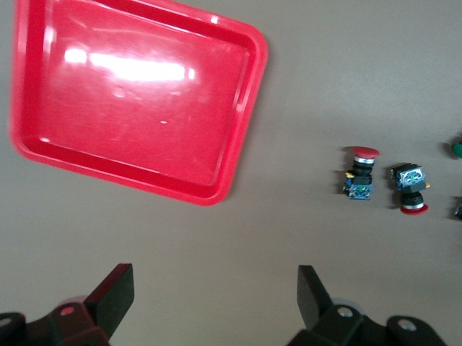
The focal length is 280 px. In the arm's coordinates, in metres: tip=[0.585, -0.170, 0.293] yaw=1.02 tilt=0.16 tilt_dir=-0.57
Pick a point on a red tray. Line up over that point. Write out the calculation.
Red tray: pixel (135, 91)
Going straight down, the gripper lands at: (226, 175)
Gap right in the picture ≈ -0.135 m
Gap up in the picture ≈ 0.124 m
Picture right, in the arm's axes = (cos(yaw), sin(yaw)) = (cos(1.02), sin(1.02)) = (0.523, 0.852)
Picture up, in the arm's axes = (-sin(yaw), cos(yaw)) = (-0.852, 0.523)
Move = gap right · picture right + gap up · picture up = -0.135 · (0.523, 0.852) + 0.124 · (-0.852, 0.523) = (-0.176, -0.050) m
Goal = tip + move = (0.585, -0.170) + (-0.176, -0.050) = (0.409, -0.220) m
Length of the move = √((-0.176)² + (-0.050)²) = 0.183 m
Lined up before moving (within 0.02 m)? 0.183 ≥ 0.02, so no
